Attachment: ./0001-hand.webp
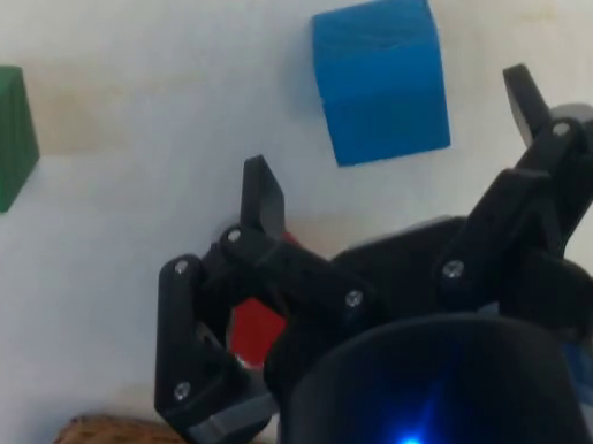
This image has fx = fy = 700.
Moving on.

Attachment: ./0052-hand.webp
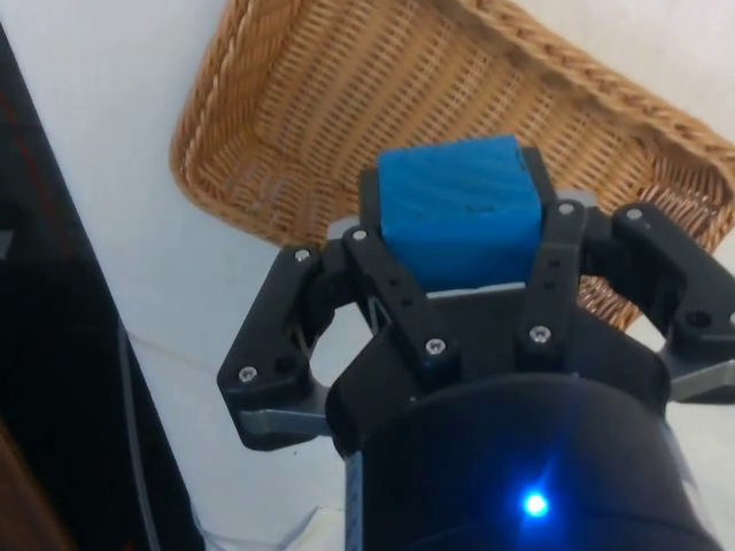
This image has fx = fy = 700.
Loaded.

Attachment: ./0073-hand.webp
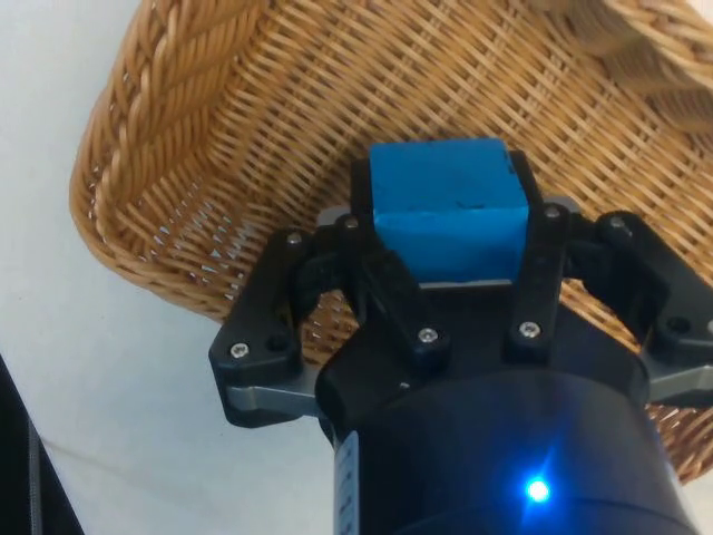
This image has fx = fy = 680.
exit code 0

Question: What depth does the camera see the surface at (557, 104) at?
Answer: 26.4cm.

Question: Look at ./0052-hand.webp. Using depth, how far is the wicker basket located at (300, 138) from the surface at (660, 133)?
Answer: 20.8cm.

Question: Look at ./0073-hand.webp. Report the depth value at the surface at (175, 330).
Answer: 37.5cm.

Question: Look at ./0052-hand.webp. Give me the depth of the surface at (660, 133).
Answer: 36.9cm.

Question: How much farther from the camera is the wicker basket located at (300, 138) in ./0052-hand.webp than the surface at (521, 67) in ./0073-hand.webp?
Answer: 18.2cm.

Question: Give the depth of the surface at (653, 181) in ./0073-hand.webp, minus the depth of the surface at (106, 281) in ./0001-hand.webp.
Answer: -12.2cm.

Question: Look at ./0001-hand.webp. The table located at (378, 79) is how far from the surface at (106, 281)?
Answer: 21.4cm.

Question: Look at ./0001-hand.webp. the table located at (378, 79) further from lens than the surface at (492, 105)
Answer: No.

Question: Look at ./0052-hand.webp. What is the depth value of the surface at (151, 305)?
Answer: 56.5cm.

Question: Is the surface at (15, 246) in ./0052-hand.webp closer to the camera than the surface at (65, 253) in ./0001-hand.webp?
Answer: No.

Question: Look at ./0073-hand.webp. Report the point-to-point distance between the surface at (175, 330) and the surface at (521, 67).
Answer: 22.8cm.

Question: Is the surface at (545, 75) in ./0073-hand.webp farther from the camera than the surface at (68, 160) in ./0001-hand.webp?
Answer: No.

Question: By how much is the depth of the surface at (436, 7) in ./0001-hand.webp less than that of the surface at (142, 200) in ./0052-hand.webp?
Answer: 19.3cm.

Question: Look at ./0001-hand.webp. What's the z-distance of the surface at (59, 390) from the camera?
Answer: 46.2cm.

